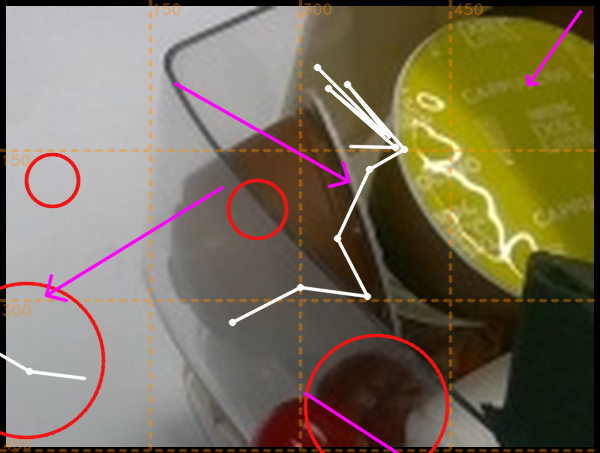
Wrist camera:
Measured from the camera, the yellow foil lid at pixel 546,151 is 17cm away.
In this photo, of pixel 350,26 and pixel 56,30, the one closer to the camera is pixel 350,26.
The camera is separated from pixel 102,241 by 31cm.
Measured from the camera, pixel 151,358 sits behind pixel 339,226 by 12cm.
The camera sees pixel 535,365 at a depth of 9cm.
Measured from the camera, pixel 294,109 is 17cm away.
